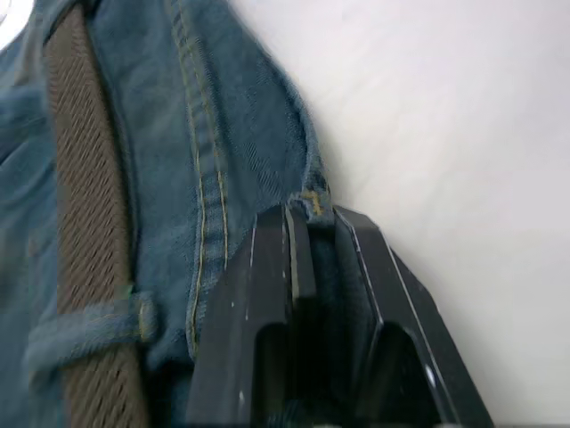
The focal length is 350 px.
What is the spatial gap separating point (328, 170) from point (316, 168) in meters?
0.018

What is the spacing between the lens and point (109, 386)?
8.3cm

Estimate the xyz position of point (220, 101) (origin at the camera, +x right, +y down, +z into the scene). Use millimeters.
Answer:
(-21, -39, 123)

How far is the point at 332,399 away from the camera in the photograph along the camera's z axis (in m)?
0.068

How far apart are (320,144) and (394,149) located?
0.025 m

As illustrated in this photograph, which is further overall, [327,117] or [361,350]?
[327,117]

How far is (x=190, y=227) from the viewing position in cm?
10.8

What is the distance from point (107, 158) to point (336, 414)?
0.377 feet

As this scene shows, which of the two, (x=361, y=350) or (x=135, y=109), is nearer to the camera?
(x=361, y=350)

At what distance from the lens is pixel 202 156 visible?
0.388 feet

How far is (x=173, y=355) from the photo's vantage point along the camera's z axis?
87 mm

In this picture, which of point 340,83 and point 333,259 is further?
point 340,83

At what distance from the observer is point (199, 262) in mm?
99

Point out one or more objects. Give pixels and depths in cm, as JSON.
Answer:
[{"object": "belt", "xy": [80, 178], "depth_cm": 13.0}]

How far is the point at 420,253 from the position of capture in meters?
0.091

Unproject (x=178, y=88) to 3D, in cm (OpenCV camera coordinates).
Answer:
(-3.9, -4.8, 13.5)

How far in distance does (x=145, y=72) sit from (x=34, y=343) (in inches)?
4.26

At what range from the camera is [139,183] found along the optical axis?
12.7 centimetres
